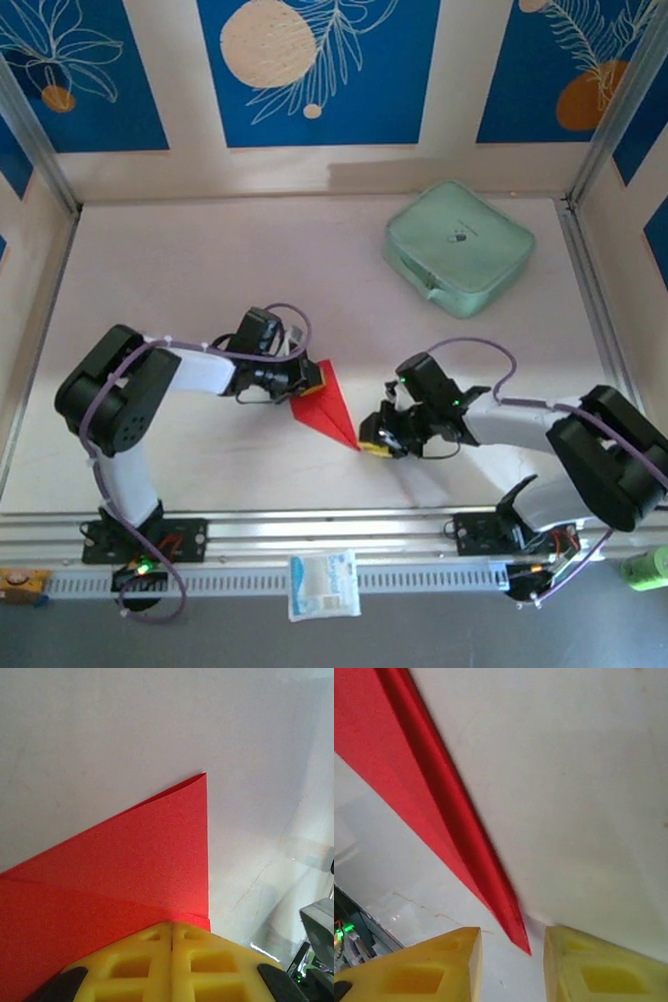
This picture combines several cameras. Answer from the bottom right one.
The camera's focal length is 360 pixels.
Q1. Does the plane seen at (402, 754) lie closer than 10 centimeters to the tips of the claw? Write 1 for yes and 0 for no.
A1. 1

